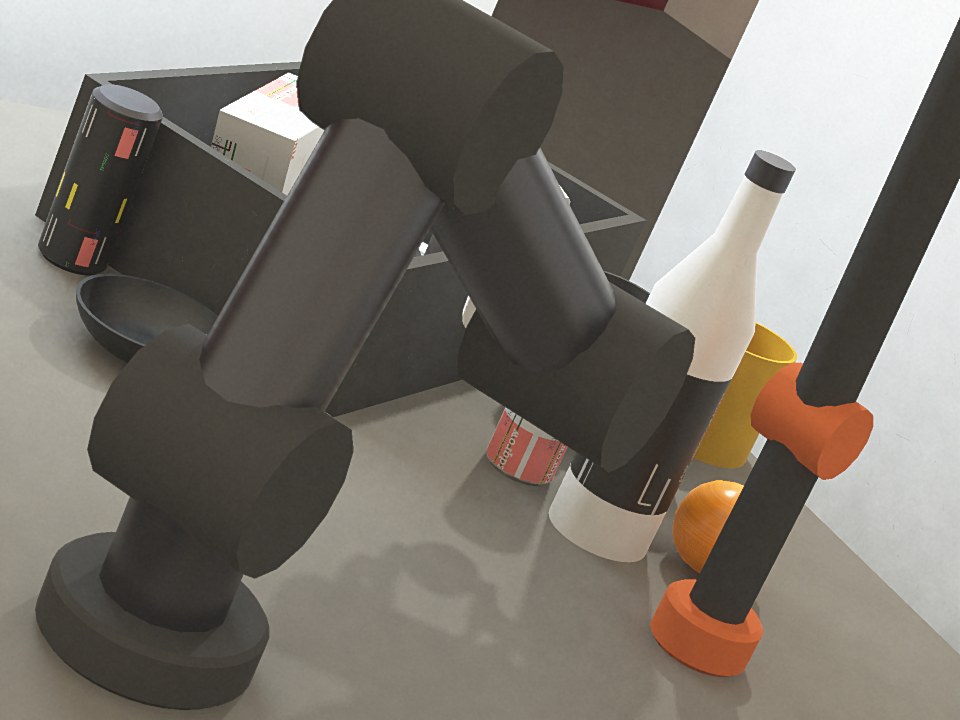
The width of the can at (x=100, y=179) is 0.05 m.
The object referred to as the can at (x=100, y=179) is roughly 0.14 m long.
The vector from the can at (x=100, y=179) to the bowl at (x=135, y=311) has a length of 0.10 m.
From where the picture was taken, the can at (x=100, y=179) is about 1.71 m away.
